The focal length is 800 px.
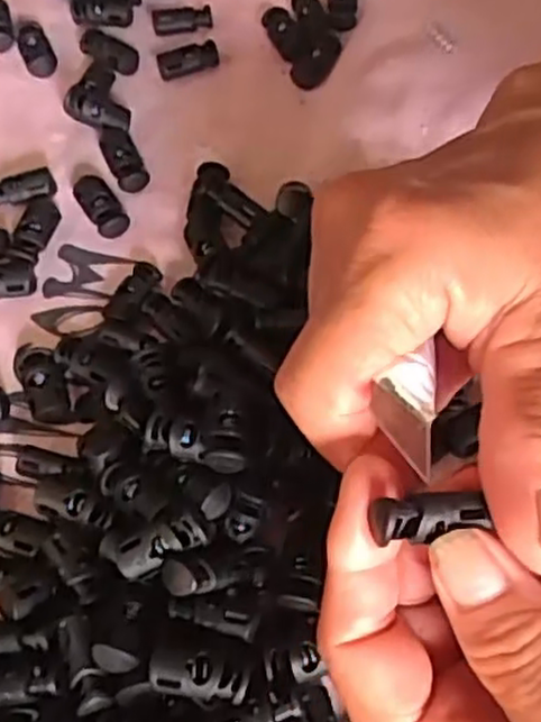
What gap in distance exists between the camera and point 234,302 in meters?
0.285

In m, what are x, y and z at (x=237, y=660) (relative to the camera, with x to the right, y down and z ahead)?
(-0.009, 0.084, 0.222)

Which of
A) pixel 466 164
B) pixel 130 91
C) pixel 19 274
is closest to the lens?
pixel 466 164

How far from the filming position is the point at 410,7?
0.377 meters

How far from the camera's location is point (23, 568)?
258 millimetres

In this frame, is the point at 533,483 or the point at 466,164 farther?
the point at 466,164

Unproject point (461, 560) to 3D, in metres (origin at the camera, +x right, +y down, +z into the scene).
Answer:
(0.043, 0.045, 0.176)

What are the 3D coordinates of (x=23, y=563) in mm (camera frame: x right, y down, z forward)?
(-79, 66, 260)

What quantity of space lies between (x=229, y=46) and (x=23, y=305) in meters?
0.157

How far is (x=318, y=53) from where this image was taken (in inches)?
14.18

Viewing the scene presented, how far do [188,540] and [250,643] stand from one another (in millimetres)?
35

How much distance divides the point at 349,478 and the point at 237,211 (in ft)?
0.521

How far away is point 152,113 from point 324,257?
0.189 m

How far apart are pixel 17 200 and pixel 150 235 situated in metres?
0.057

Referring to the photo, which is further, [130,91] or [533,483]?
[130,91]

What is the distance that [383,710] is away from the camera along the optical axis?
17.9 centimetres

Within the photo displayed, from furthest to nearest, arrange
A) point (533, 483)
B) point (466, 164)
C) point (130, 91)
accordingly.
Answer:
point (130, 91), point (466, 164), point (533, 483)

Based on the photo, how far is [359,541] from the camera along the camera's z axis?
183mm

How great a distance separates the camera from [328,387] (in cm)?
18.9

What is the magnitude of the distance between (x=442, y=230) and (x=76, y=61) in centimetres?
25.6

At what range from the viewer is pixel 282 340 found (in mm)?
279

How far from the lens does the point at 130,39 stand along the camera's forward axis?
0.386 m

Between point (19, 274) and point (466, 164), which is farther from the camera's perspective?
point (19, 274)
